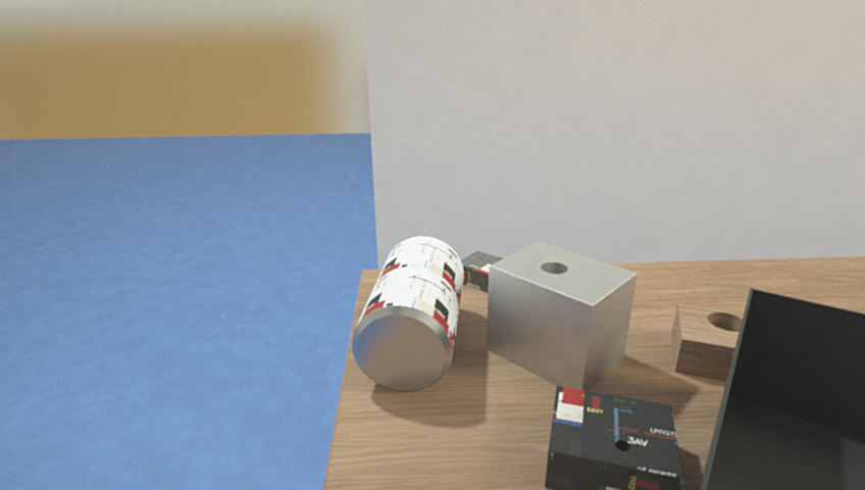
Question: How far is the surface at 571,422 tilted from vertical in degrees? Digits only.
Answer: 90

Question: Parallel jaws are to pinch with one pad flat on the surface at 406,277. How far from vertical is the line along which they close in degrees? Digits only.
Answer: 4

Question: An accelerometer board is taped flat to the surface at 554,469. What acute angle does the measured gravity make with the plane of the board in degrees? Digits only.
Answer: 0

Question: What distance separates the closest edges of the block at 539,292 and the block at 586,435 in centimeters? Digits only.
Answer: 2.5

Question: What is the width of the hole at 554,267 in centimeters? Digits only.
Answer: 1.9

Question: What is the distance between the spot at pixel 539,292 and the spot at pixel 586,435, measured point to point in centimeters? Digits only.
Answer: 9.7

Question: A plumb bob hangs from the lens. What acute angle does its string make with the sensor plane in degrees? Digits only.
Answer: 24

